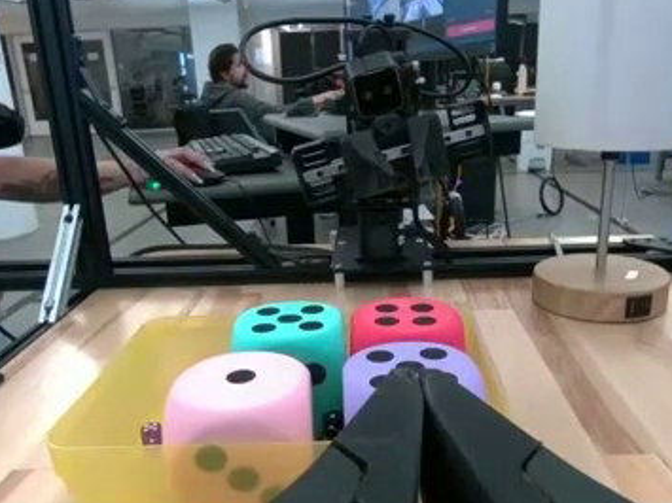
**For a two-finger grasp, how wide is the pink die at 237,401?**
7.9 cm

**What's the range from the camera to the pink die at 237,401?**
33.0 cm

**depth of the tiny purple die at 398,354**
37.4 cm

